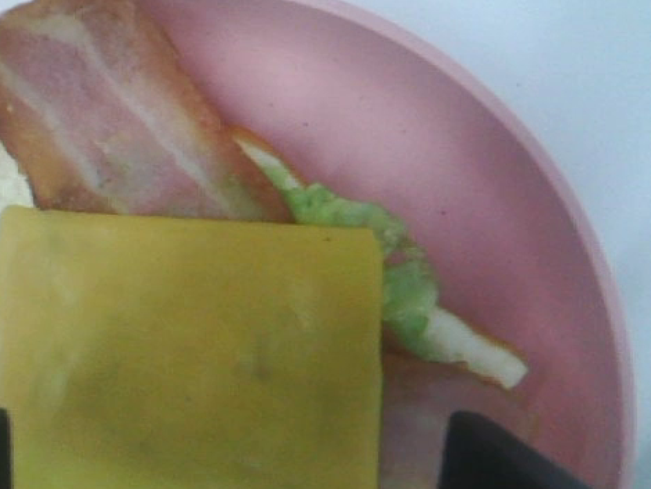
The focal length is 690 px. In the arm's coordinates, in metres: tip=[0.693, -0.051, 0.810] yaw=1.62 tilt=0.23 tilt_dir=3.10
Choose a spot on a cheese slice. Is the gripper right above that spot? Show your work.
Cheese slice: at (183, 366)
Where the gripper would land: (224, 412)
Gap right in the image ≈ -0.009 m
Gap up in the image ≈ 0.009 m
Image right, in the arm's axes = (cos(yaw), sin(yaw)) = (cos(1.62), sin(1.62)) = (-0.049, 0.999)
Image up, in the arm's axes = (-sin(yaw), cos(yaw)) = (-0.999, -0.049)
Move = gap right × image right + gap up × image up = -0.009 × (-0.049, 0.999) + 0.009 × (-0.999, -0.049) = (-0.009, -0.009) m
Goal = tip + move = (0.693, -0.051) + (-0.009, -0.009) = (0.684, -0.060) m
Distance to move = √((-0.009)² + (-0.009)²) = 0.013 m
Lined up (within 0.02 m)? 0.013 < 0.02, so yes
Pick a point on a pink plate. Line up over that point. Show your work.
Pink plate: at (364, 107)
Where the gripper would land: (224, 412)
Gap right in the image ≈ 0.036 m
Gap up in the image ≈ 0.067 m
Image right, in the arm's axes = (cos(yaw), sin(yaw)) = (cos(1.62), sin(1.62)) = (-0.049, 0.999)
Image up, in the arm's axes = (-sin(yaw), cos(yaw)) = (-0.999, -0.049)
Move = gap right × image right + gap up × image up = 0.036 × (-0.049, 0.999) + 0.067 × (-0.999, -0.049) = (-0.069, 0.033) m
Goal = tip + move = (0.693, -0.051) + (-0.069, 0.033) = (0.624, -0.018) m
Distance to move = √((-0.069)² + 0.033²) = 0.076 m
Lined up already (within 0.02 m)? 0.076 ≥ 0.02, so no
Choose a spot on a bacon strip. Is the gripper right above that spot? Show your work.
Bacon strip: at (79, 82)
Where the gripper would land: (224, 412)
Gap right in the image ≈ -0.032 m
Gap up in the image ≈ 0.069 m
Image right, in the arm's axes = (cos(yaw), sin(yaw)) = (cos(1.62), sin(1.62)) = (-0.049, 0.999)
Image up, in the arm's axes = (-sin(yaw), cos(yaw)) = (-0.999, -0.049)
Move = gap right × image right + gap up × image up = -0.032 × (-0.049, 0.999) + 0.069 × (-0.999, -0.049) = (-0.067, -0.035) m
Goal = tip + move = (0.693, -0.051) + (-0.067, -0.035) = (0.626, -0.086) m
Distance to move = √((-0.067)² + (-0.035)²) = 0.076 m
Lined up (within 0.02 m)? 0.076 ≥ 0.02, so no
